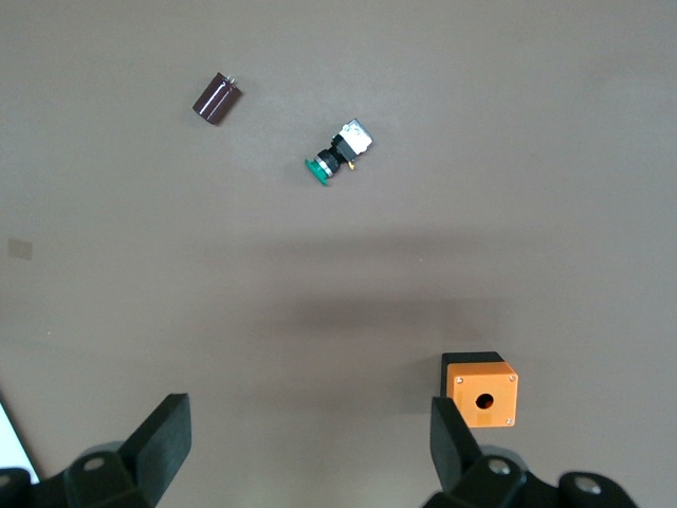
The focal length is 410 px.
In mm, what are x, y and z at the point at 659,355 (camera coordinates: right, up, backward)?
(430, -134, -548)

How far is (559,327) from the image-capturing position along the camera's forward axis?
0.540 metres

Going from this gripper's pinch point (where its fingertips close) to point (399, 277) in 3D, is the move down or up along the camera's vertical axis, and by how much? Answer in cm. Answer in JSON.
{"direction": "up", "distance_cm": 3.1}

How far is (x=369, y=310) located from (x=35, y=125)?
46.9cm

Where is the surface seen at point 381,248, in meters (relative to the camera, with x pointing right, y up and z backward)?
(0.051, 0.009, -0.519)

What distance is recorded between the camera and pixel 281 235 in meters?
0.516

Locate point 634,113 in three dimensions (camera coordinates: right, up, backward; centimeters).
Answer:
(35.0, 17.0, -48.4)

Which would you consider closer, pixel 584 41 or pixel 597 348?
pixel 584 41

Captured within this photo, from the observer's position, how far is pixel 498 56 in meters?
0.470

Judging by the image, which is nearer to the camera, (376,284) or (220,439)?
(376,284)

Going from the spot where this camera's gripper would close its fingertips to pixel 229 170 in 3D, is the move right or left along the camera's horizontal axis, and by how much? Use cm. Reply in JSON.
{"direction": "left", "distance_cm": 12.6}

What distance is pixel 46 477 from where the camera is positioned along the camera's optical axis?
1.936 feet

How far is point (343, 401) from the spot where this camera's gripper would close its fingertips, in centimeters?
42.4

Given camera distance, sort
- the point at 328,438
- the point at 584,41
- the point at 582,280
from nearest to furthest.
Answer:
the point at 584,41 → the point at 582,280 → the point at 328,438

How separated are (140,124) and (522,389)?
60.2cm

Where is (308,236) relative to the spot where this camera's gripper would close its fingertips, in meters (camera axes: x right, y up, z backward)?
(-0.030, 0.084, -0.352)

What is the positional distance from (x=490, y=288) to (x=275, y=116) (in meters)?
0.344

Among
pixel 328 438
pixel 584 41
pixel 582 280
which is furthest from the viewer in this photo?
pixel 328 438

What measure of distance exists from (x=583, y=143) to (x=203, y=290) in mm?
507

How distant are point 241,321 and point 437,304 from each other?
25.8cm

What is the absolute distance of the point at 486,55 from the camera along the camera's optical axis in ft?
1.543

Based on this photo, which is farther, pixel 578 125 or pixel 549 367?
pixel 549 367

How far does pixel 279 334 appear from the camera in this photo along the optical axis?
1.784 ft

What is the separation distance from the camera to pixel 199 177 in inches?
19.74

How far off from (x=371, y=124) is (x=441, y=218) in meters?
0.143

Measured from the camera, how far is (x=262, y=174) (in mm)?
500

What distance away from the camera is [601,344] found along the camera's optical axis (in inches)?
21.46
